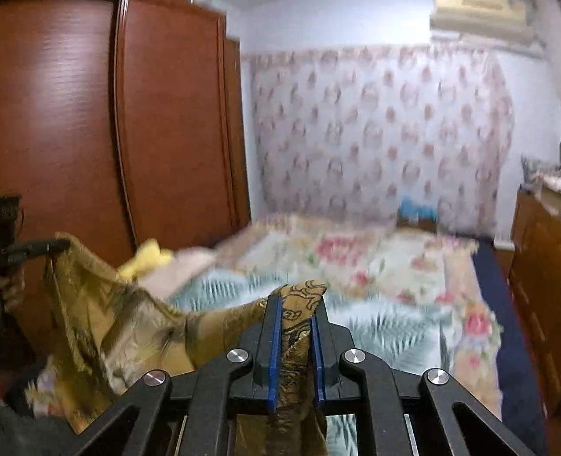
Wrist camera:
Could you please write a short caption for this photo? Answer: A gripper holds a patterned brown cloth in a bedroom with a bed and tall wooden furniture.
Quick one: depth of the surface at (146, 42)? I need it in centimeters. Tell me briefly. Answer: Roughly 89.5cm from the viewpoint.
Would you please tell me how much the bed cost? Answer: The photo can't show its price.
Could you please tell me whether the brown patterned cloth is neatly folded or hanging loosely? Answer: Hanging loosely
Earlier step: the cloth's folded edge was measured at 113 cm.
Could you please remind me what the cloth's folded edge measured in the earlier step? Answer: 113 cm
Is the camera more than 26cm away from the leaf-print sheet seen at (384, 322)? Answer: Yes.
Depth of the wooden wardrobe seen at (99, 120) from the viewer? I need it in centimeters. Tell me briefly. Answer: It's 84.0cm away.
